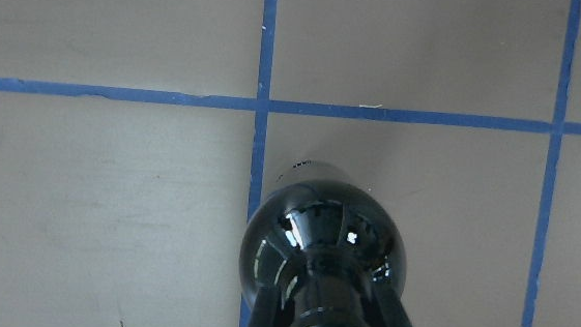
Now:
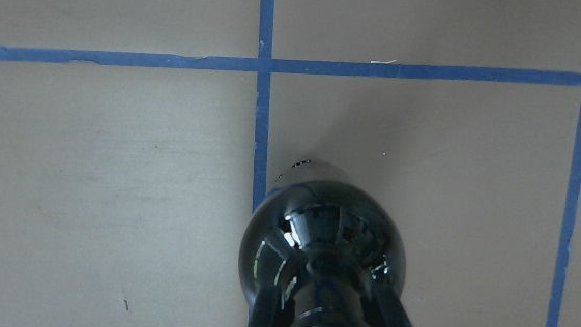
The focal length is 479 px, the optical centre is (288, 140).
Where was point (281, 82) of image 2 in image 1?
[276, 121]
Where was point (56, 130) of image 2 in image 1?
[65, 158]
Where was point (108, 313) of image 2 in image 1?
out of view
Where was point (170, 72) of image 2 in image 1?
[174, 109]
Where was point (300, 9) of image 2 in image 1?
[297, 56]
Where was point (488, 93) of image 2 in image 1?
[465, 137]
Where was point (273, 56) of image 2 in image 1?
[271, 97]
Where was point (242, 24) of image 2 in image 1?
[243, 67]
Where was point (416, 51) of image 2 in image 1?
[401, 97]
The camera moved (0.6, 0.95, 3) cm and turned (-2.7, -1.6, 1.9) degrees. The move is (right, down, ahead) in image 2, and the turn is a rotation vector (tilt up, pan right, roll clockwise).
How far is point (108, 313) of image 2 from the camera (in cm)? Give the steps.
Same point in image 1: out of view, so can't triangulate
Estimated depth ≈ 38.5 cm
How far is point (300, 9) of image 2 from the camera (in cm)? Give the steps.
Same point in image 1: (297, 56)
Lens distortion: small
Without the rotation = (297, 56) rotated by (2.7, 1.6, -1.9) degrees = (307, 32)
Disparity in y = 32 - 9 = 23 px
Pixels from centre = 32 - 140 = -108 px
Depth = (focal length · move down - pixels from centre · move ahead) / disparity = (479 · 0.95 - (-108) · 3) / 23 = (455.05 - (-324)) / 23 = 779.05 / 23 = 33.9 cm
